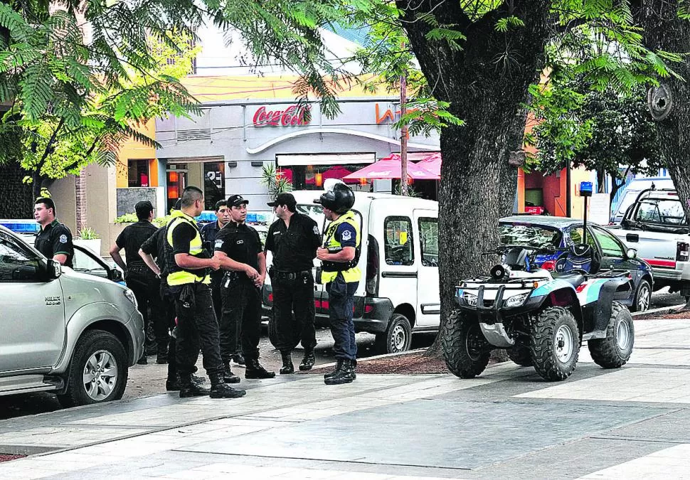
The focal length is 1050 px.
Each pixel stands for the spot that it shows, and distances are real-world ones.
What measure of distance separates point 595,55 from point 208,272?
496 centimetres

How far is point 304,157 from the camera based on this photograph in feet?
120

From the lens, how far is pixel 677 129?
1680 centimetres

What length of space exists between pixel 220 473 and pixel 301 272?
5137mm

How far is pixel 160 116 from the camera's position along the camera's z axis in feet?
25.3

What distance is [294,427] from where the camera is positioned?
302 inches

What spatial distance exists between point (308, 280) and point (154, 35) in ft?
12.4

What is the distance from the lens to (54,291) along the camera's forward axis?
9234mm

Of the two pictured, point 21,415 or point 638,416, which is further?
point 21,415

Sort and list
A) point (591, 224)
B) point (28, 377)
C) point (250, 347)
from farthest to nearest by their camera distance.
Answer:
point (591, 224) > point (250, 347) > point (28, 377)

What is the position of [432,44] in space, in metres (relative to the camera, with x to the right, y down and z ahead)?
(0.91, -2.04, 10.99)

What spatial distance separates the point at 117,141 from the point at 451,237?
423 centimetres

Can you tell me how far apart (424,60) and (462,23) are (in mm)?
544

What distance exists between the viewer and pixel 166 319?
470 inches

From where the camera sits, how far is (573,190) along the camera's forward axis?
39.8m

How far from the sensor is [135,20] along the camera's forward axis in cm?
780

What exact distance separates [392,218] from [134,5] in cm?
573

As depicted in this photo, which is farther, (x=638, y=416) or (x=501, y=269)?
(x=501, y=269)

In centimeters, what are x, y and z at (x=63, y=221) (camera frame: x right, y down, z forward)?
(-858, -56, 3216)

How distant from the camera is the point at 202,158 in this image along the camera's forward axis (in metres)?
38.5

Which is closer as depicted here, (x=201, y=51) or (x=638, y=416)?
(x=638, y=416)

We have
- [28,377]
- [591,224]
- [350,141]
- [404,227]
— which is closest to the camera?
[28,377]

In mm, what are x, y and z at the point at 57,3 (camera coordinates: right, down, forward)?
(-2099, -1732, 7715)
